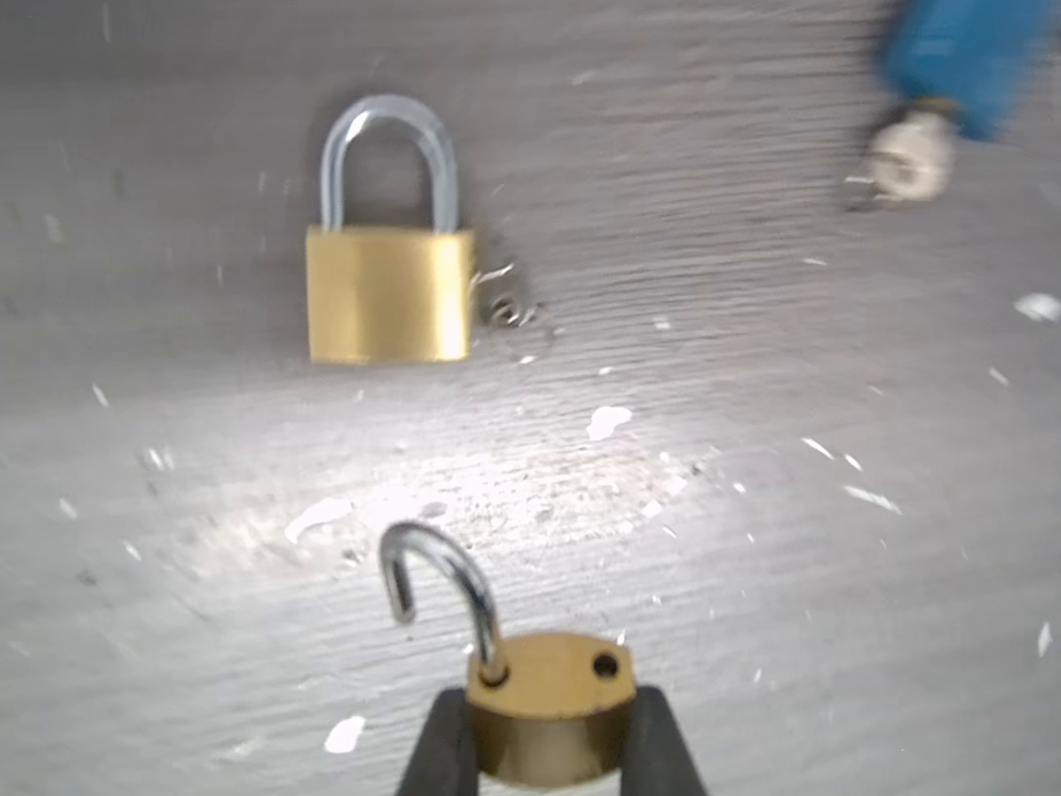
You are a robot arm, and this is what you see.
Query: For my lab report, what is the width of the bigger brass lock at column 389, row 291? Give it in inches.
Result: About 1.3 in
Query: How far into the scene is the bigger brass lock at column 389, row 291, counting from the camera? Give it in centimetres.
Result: About 14.4 cm
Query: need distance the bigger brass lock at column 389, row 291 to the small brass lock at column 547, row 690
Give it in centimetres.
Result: About 8.7 cm
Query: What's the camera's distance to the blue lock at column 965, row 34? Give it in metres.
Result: About 0.155 m
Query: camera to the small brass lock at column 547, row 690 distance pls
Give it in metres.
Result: About 0.082 m
